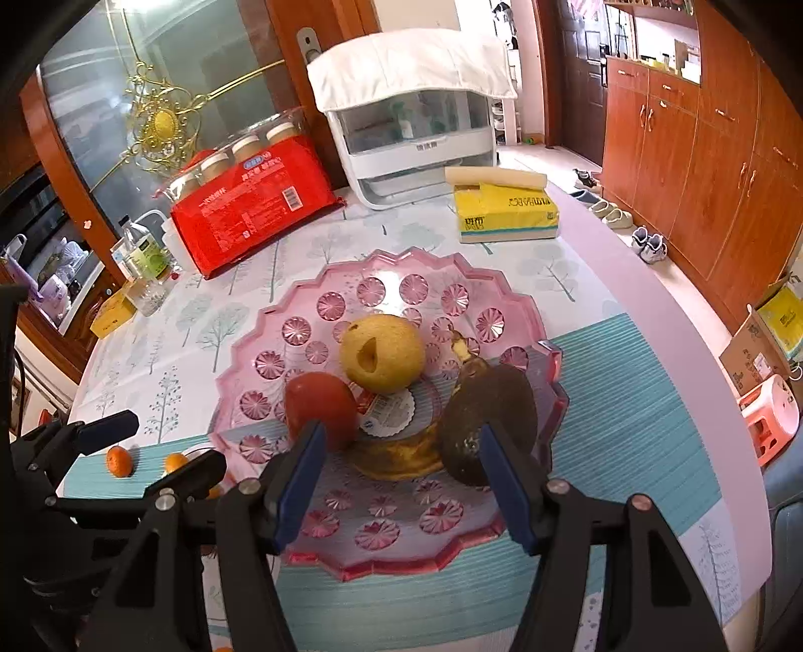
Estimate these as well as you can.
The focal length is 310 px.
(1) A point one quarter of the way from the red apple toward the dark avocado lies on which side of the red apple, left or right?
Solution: right
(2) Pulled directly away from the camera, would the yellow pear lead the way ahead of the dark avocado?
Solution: yes
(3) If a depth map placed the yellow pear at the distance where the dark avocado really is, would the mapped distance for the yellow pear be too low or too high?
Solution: too low
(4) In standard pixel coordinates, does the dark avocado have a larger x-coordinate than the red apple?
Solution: yes
